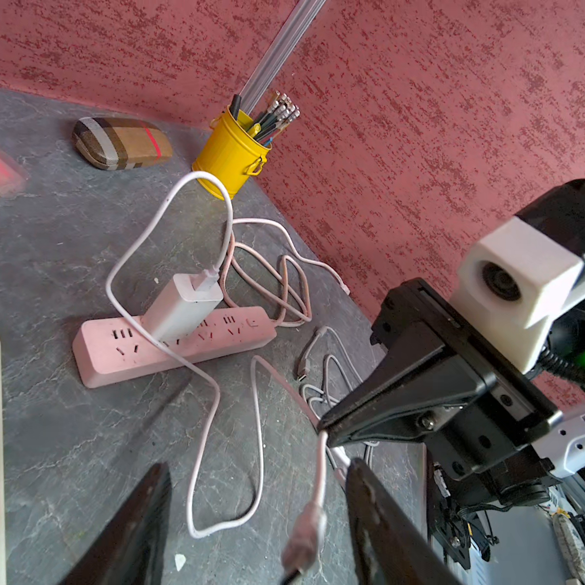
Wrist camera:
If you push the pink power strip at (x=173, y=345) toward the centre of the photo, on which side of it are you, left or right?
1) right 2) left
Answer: 2)
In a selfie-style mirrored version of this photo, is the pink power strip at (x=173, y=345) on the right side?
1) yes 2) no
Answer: 1)
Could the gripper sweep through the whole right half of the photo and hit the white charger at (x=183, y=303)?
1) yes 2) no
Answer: 2)
